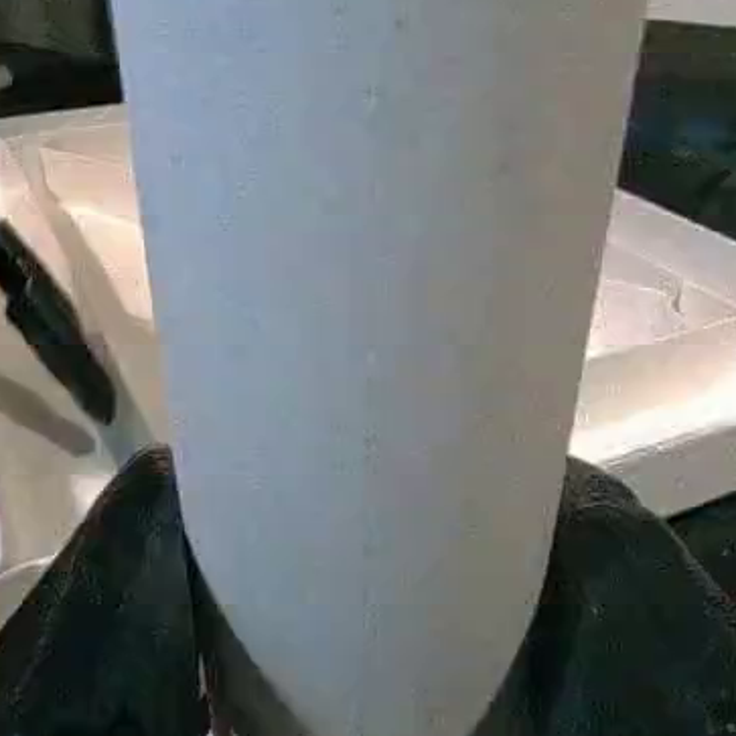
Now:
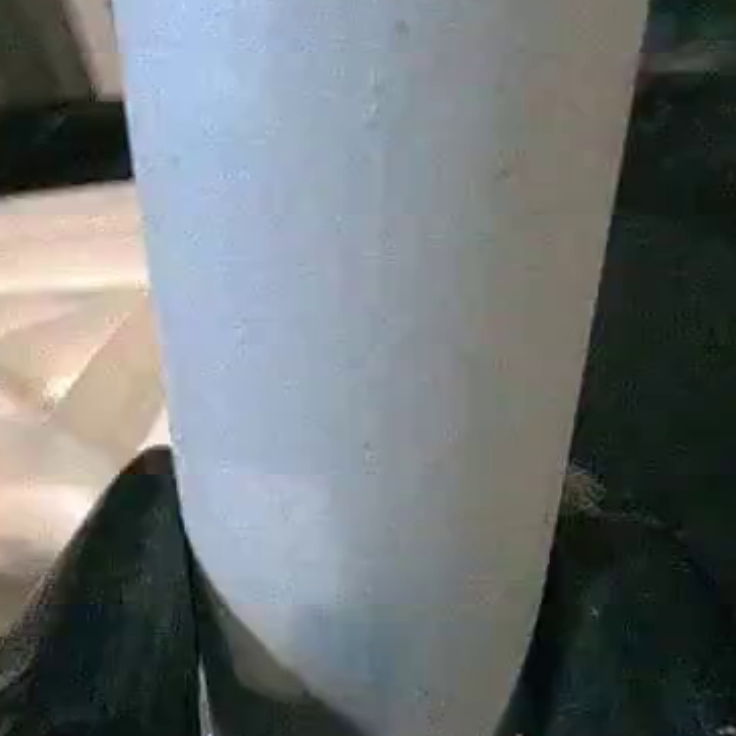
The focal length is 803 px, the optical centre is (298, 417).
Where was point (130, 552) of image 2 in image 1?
on the gripper
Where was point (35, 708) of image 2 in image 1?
on the gripper
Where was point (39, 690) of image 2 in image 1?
on the gripper
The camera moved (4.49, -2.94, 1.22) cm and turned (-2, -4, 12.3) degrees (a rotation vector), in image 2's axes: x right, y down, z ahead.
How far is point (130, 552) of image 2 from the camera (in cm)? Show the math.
Match in image 1: it moves with the camera, so can't triangulate
Depth ≈ 7.8 cm
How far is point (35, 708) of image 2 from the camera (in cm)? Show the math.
Match in image 1: it moves with the camera, so can't triangulate
Depth ≈ 6.1 cm
